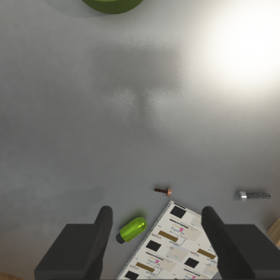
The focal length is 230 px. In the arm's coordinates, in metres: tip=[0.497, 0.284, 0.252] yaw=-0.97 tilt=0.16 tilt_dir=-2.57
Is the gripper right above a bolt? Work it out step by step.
Bolt: at (166, 192)
Where the gripper would land: (152, 150)
Gap right in the image ≈ 0.022 m
Gap up in the image ≈ -0.060 m
Image right, in the arm's axes = (cos(yaw), sin(yaw)) = (cos(-0.97), sin(-0.97)) = (0.565, -0.825)
Image up, in the arm's axes = (-sin(yaw), cos(yaw)) = (0.825, 0.565)
Move = gap right · image right + gap up · image up = 0.022 · (0.565, -0.825) + (-0.060) · (0.825, 0.565) = (-0.037, -0.052) m
New position = tip + move = (0.497, 0.284) + (-0.037, -0.052) = (0.460, 0.232) m
Distance to move = √((-0.037)² + (-0.052)²) = 0.064 m
Lined up (within 0.02 m)? 0.064 ≥ 0.02, so no
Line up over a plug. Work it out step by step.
Plug: at (131, 230)
Where the gripper would land: (152, 150)
Gap right in the image ≈ -0.028 m
Gap up in the image ≈ -0.117 m
Image right, in the arm's axes = (cos(yaw), sin(yaw)) = (cos(-0.97), sin(-0.97)) = (0.565, -0.825)
Image up, in the arm's axes = (-sin(yaw), cos(yaw)) = (0.825, 0.565)
Move = gap right · image right + gap up · image up = -0.028 · (0.565, -0.825) + (-0.117) · (0.825, 0.565) = (-0.112, -0.043) m
New position = tip + move = (0.497, 0.284) + (-0.112, -0.043) = (0.385, 0.241) m
Distance to move = √((-0.112)² + (-0.043)²) = 0.120 m
Lined up to begin with (within 0.02 m)? 0.120 ≥ 0.02, so no
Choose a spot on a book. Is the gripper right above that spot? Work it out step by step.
Book: at (173, 249)
Where the gripper would land: (152, 150)
Gap right in the image ≈ 0.038 m
Gap up in the image ≈ -0.164 m
Image right, in the arm's axes = (cos(yaw), sin(yaw)) = (cos(-0.97), sin(-0.97)) = (0.565, -0.825)
Image up, in the arm's axes = (-sin(yaw), cos(yaw)) = (0.825, 0.565)
Move = gap right · image right + gap up · image up = 0.038 · (0.565, -0.825) + (-0.164) · (0.825, 0.565) = (-0.114, -0.124) m
New position = tip + move = (0.497, 0.284) + (-0.114, -0.124) = (0.383, 0.160) m
Distance to move = √((-0.114)² + (-0.124)²) = 0.168 m
Lined up (within 0.02 m)? 0.168 ≥ 0.02, so no
